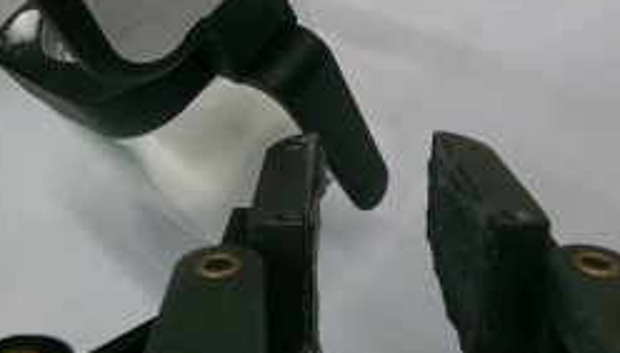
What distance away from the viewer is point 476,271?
0.259ft

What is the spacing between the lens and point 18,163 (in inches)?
10.10

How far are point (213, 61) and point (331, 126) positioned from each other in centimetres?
3.3

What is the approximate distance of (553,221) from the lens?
0.523 feet

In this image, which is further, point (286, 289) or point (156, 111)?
point (156, 111)

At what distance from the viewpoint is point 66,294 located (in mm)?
202

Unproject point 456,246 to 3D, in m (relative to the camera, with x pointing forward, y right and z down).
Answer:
(0.089, 0.024, 0.011)

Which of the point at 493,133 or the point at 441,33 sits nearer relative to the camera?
the point at 493,133

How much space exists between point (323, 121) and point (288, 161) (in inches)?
1.73

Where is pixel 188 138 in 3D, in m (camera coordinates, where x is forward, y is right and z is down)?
(0.151, -0.033, -0.010)

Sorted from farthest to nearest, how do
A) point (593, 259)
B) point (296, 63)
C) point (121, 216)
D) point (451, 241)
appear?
point (121, 216) → point (296, 63) → point (451, 241) → point (593, 259)

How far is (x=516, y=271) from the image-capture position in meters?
0.075

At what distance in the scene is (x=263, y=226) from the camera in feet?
0.248

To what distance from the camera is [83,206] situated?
0.741 ft

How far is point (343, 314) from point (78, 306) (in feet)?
0.321

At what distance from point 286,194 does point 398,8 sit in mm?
177

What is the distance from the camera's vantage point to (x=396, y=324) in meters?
0.158

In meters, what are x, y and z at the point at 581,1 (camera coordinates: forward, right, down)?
(0.206, 0.107, -0.069)

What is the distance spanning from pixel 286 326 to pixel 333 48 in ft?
0.577

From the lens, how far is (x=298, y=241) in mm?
75

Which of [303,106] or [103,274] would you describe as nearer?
[303,106]

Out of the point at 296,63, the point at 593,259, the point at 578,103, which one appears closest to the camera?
the point at 593,259

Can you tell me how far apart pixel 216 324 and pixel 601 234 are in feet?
0.428
